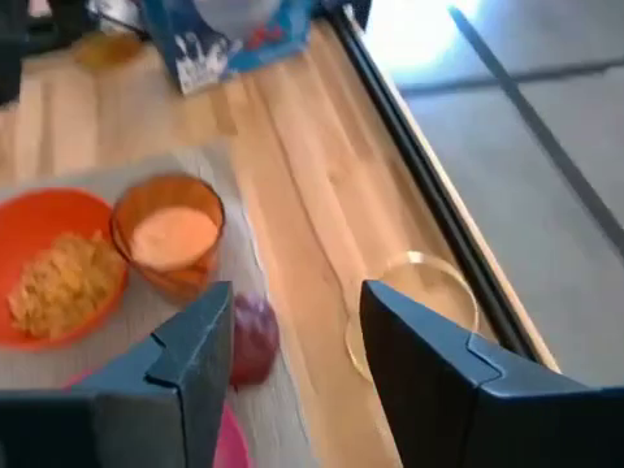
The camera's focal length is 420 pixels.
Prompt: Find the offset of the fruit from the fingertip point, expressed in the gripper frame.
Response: The end effector reaches the fruit with its fingertips after moving 1.7cm left, 14.1cm down and 20.2cm forward.

